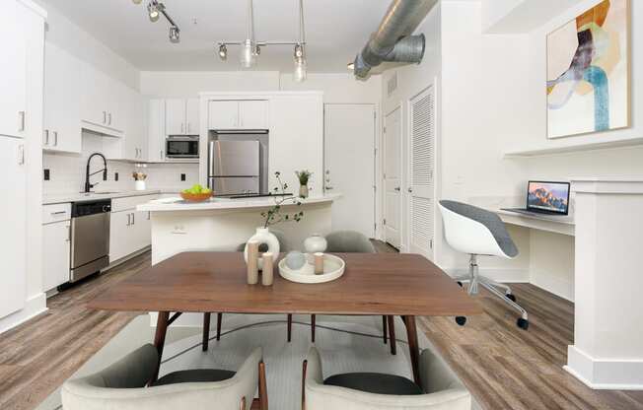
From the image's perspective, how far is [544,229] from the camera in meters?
2.66

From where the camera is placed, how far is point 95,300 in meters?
1.07

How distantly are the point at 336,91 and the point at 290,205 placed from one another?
3.64m

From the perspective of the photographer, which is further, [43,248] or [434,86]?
[434,86]

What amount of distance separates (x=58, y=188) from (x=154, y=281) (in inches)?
140

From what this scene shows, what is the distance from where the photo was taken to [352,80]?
5.96 m

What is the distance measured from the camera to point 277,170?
4.97 metres

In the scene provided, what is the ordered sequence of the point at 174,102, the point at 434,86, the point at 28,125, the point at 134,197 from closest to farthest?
the point at 28,125 < the point at 434,86 < the point at 134,197 < the point at 174,102

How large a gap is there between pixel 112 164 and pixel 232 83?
90.2 inches

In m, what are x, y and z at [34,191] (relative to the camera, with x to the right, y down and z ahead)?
(-2.33, -0.11, 2.66)

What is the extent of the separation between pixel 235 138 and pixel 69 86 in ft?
7.12

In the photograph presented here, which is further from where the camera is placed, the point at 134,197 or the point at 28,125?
the point at 134,197

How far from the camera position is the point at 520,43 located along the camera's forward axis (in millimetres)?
3465

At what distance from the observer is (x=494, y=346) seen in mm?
2166

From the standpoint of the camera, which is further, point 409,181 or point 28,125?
point 409,181

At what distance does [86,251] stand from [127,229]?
32.7 inches

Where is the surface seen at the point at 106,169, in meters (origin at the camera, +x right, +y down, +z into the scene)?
(-2.94, -0.49, 4.48)

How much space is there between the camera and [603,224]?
1746 mm

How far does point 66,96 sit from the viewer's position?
3521 millimetres

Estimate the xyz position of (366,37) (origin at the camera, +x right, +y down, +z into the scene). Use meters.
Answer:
(0.62, -2.29, 4.50)

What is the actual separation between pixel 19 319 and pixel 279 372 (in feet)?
7.04

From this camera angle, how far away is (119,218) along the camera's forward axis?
161 inches

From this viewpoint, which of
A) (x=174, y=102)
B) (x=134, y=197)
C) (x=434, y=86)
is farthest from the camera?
(x=174, y=102)
